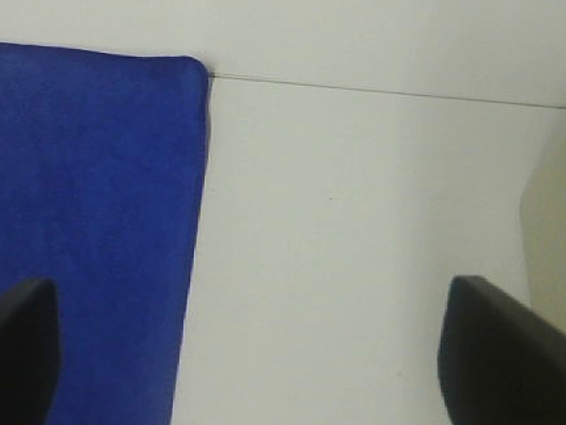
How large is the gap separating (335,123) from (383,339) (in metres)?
0.153

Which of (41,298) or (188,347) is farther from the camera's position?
(188,347)

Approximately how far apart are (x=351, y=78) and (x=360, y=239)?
11.9cm

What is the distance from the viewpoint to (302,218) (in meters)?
0.469

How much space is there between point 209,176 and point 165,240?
0.192 feet

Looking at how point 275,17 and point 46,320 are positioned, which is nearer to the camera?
point 46,320

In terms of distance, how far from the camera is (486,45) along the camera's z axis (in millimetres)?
475

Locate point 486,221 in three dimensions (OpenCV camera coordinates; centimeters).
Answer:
(13.5, 0.5, 45.3)

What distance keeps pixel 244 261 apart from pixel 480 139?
0.607ft

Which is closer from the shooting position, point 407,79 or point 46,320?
point 46,320

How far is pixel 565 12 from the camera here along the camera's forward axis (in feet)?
1.557

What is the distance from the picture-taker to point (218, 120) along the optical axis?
1.594 feet

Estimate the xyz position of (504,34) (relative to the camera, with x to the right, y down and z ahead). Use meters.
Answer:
(0.159, -0.128, 0.475)

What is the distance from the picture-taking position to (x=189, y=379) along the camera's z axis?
0.456 meters

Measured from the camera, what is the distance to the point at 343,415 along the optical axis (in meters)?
0.444

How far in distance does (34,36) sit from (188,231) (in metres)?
0.211

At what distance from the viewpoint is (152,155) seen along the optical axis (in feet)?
1.533

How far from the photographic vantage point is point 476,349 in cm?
10.9

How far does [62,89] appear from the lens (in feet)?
1.584

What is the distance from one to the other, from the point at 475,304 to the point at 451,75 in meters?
0.393

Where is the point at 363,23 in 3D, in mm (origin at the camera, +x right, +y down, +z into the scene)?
(61, -142, 490)
